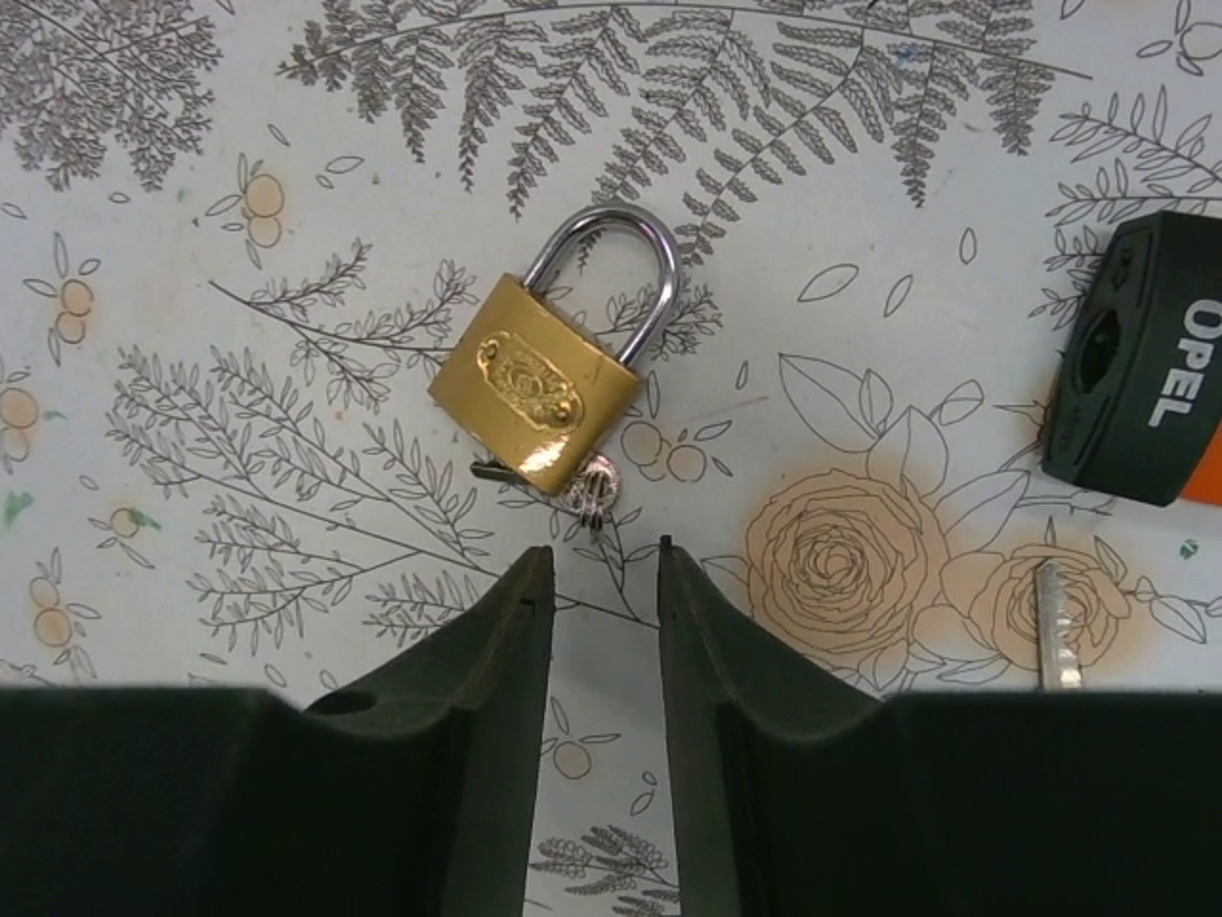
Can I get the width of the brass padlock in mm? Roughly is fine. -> approx. 35 mm
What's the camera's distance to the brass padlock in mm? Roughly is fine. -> approx. 152 mm
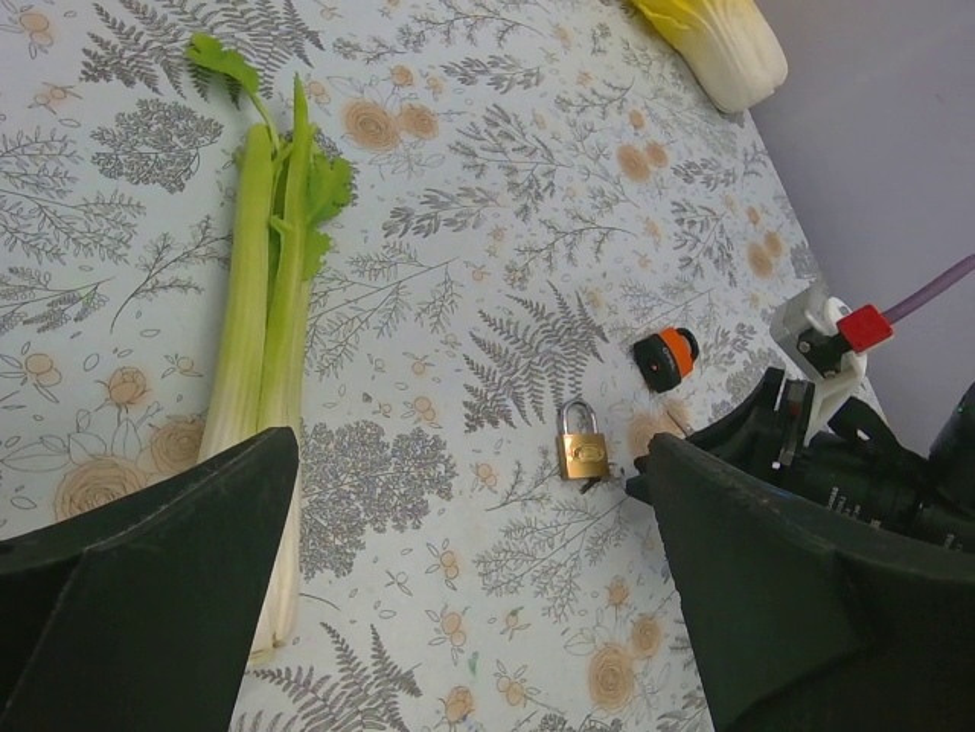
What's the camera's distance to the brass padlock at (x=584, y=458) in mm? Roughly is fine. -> approx. 418 mm
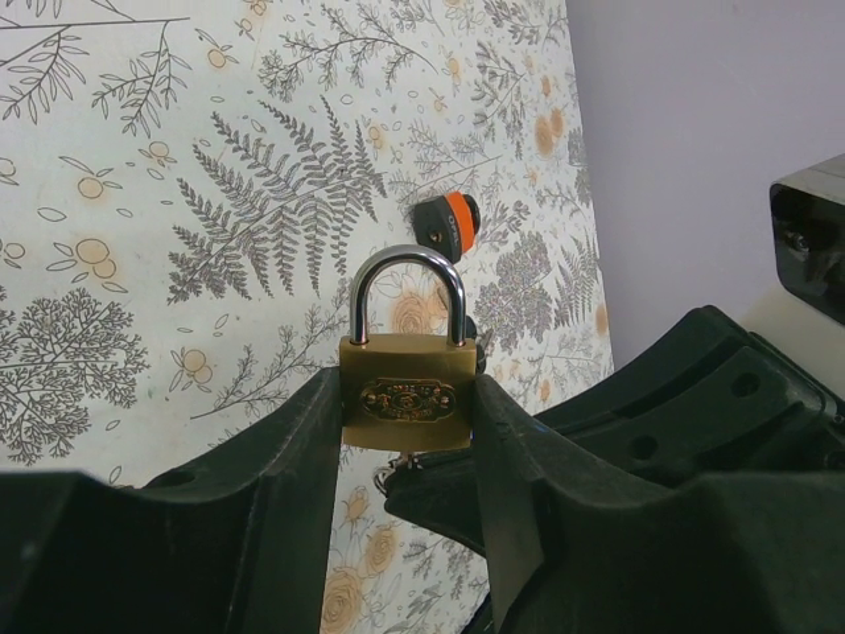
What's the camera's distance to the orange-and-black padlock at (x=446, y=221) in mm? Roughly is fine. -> approx. 336 mm
